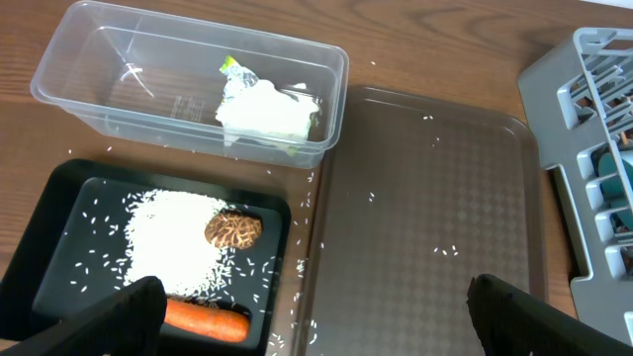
Does pixel <463, 31> or pixel <336, 307> sit farther from the camera?
pixel <463, 31>
Less than 0.8 m from the camera: is that where pixel <492, 173> is? (yes/no)
yes
Let me know the depth of pixel <485, 178>.
0.442 m
